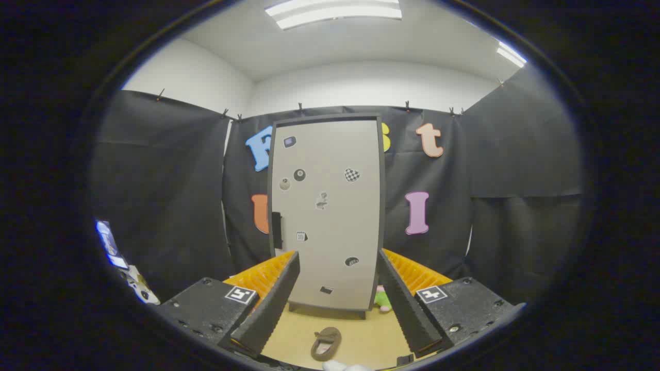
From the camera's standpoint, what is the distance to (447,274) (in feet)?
2.399

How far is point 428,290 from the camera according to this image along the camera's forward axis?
0.062m

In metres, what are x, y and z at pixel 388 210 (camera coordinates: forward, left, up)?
(0.822, -0.274, -0.135)

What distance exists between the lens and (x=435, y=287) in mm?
62

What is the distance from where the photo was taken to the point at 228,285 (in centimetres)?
6.2

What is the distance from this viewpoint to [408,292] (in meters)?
0.069

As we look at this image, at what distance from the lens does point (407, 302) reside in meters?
0.062

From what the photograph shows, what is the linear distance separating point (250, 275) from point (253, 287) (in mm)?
14

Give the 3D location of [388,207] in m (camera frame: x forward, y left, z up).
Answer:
(0.818, -0.275, -0.119)

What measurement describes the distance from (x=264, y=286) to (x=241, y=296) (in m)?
0.026

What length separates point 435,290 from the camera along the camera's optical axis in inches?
2.32

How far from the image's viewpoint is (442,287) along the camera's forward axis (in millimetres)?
60
